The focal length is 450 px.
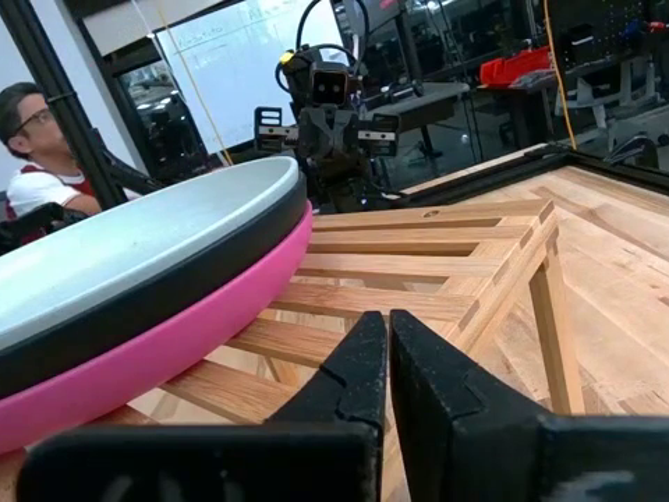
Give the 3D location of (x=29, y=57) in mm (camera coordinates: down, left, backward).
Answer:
(-277, 437, -651)

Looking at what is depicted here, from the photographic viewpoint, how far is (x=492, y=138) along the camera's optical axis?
12.948 ft

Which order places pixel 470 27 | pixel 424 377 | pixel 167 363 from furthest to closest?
pixel 470 27
pixel 167 363
pixel 424 377

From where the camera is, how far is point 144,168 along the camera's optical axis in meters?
3.652

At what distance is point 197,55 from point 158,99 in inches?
21.00

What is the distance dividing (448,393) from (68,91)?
0.788m

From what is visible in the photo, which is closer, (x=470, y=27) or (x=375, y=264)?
(x=375, y=264)

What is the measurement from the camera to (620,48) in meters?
2.109

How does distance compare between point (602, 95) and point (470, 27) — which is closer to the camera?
point (602, 95)

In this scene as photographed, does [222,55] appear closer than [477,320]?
No

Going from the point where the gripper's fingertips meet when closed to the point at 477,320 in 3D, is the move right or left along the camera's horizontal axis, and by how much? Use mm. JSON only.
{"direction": "right", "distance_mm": 33}

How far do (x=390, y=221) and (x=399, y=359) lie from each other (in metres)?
0.158

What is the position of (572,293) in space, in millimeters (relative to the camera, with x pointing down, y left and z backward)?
(40, -222, -415)

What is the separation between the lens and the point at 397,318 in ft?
0.322

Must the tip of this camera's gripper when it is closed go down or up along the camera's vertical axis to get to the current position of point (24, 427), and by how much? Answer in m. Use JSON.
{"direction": "down", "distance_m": 0.032}

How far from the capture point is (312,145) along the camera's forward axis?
0.553 m

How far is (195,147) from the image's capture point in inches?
145.31

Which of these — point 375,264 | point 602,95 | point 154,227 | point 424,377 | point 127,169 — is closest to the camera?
point 424,377

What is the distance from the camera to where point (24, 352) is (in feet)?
0.399

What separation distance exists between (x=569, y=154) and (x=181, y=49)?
318.7cm

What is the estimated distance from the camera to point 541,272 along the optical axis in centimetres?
19.9

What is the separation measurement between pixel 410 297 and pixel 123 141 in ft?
12.741

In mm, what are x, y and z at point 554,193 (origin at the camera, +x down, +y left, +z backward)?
(-84, -318, -645)

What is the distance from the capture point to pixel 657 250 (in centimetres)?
43.1

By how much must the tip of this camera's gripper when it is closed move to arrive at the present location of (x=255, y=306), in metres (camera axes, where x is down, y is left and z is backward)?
(0.001, 0.041, -0.053)

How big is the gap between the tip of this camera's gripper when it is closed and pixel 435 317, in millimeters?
38

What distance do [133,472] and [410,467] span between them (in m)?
0.059
